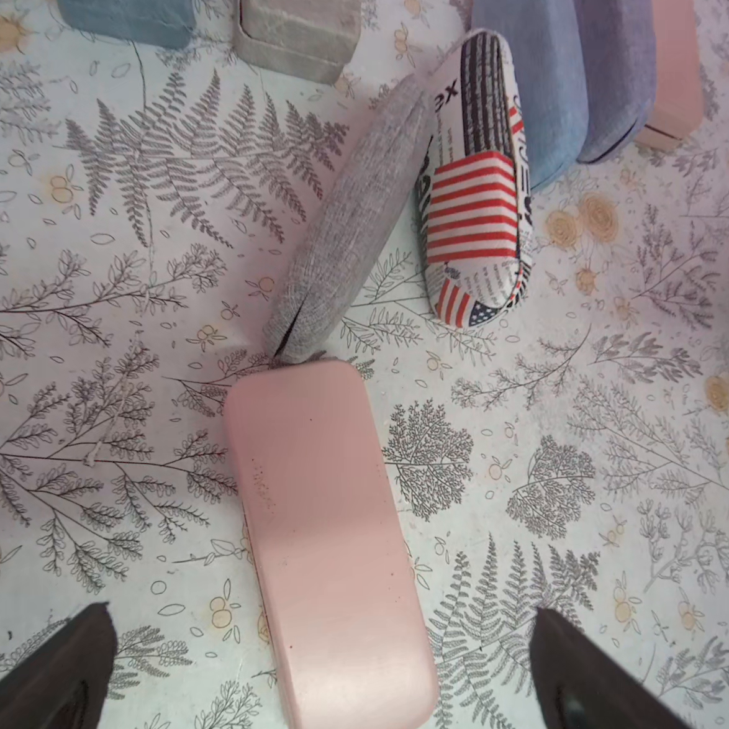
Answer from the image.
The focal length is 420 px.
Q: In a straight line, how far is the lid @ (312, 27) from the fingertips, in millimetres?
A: 270
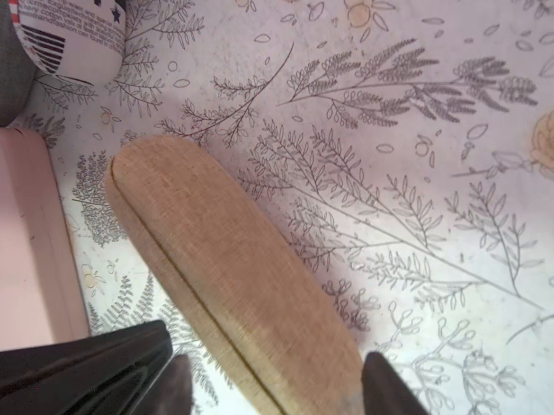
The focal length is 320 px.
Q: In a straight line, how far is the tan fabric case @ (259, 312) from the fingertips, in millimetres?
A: 35
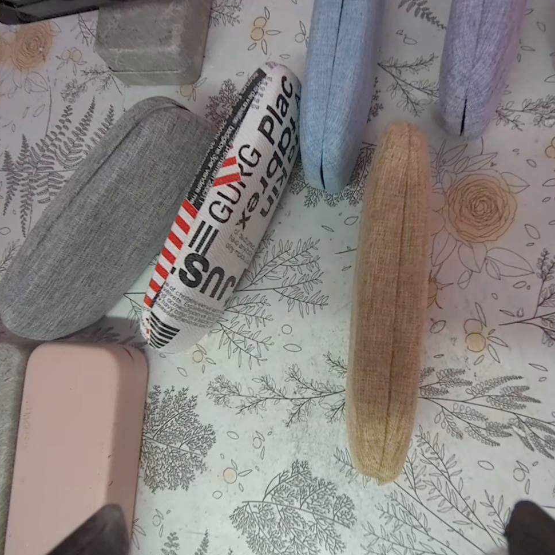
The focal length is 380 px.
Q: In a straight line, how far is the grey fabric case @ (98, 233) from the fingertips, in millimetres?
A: 202
